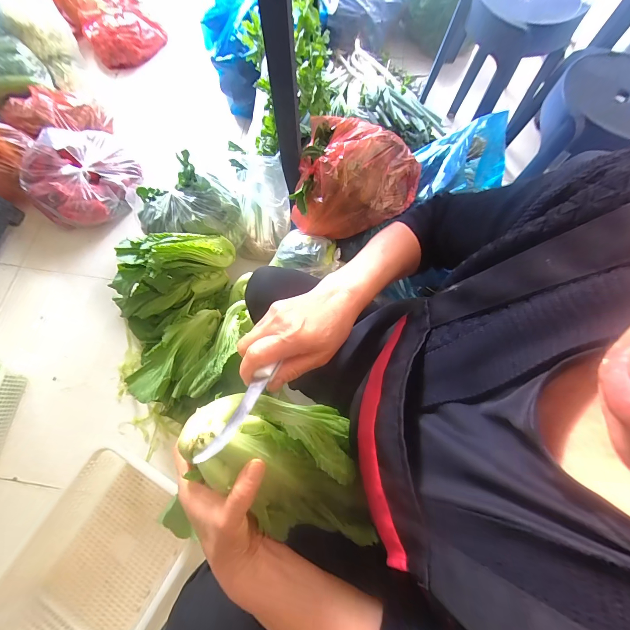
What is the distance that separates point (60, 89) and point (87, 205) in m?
0.63

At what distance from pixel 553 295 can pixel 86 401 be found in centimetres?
107.4

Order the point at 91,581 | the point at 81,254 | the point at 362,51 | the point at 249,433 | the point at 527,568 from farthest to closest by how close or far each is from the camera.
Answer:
the point at 362,51 > the point at 81,254 > the point at 91,581 > the point at 249,433 > the point at 527,568

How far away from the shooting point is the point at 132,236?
1018 mm

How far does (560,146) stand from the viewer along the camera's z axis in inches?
24.23

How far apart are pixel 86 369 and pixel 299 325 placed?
2.965 feet

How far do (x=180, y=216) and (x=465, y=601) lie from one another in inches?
36.28

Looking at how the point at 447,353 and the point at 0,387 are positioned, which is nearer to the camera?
the point at 447,353

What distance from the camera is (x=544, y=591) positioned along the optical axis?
150 millimetres

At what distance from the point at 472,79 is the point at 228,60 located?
819 mm

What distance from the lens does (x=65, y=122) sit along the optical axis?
1.00m

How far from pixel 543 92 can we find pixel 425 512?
3.076 ft

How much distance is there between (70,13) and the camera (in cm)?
123.4

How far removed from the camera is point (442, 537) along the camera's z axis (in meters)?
0.21

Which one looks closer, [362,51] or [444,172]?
[444,172]

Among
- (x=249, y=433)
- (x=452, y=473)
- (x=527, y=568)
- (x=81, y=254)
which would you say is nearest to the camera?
(x=527, y=568)

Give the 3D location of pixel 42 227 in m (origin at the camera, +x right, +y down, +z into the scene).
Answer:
(-0.936, -0.301, 1.006)

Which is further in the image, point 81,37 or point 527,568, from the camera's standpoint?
point 81,37

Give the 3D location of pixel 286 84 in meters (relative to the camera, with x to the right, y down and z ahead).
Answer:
(-0.060, -0.481, 0.611)

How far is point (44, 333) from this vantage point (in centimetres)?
88.6

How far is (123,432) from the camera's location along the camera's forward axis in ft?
2.71

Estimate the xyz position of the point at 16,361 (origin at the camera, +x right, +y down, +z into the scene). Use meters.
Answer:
(-0.877, 0.136, 0.861)

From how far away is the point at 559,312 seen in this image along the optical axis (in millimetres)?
192
